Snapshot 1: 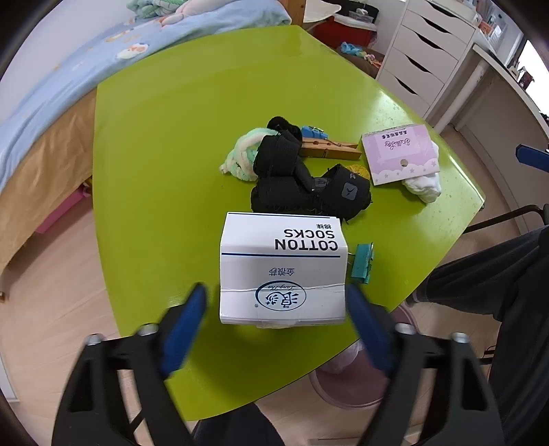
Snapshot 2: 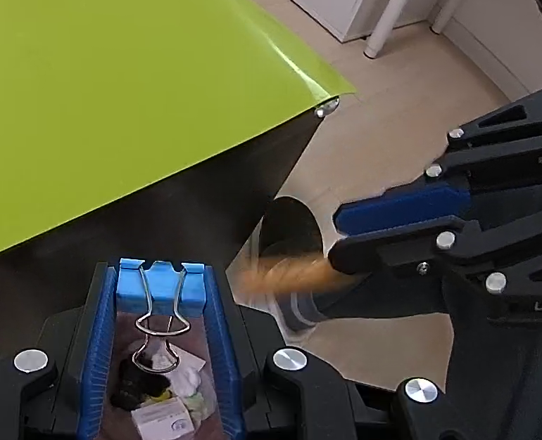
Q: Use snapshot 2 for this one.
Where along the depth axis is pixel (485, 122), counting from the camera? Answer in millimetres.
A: 183 mm
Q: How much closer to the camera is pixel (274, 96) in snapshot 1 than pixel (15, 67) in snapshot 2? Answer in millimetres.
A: 60 mm
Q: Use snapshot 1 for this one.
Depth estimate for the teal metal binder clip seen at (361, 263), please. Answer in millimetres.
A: 137 mm
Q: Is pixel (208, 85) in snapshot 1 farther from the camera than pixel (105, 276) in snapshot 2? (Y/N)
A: Y
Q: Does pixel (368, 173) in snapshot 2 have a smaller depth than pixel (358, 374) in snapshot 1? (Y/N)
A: N
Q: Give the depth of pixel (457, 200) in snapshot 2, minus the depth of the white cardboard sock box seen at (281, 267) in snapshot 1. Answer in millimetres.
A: 65 mm
